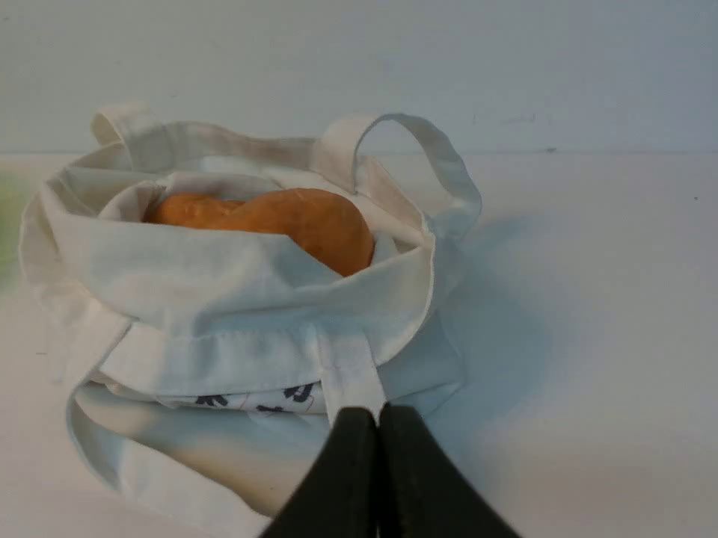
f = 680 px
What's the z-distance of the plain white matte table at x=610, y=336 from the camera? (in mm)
Maybe 409 mm.
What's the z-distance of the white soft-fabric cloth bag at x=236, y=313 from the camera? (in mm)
Maybe 287 mm.
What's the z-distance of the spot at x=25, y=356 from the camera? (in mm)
Maybe 384 mm.
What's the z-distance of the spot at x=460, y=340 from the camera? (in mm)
Maybe 402 mm.
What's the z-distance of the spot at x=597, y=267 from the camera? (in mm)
Maybe 471 mm.
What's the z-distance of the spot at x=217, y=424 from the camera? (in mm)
Maybe 338 mm.
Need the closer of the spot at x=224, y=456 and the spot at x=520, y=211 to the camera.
Closer: the spot at x=224, y=456
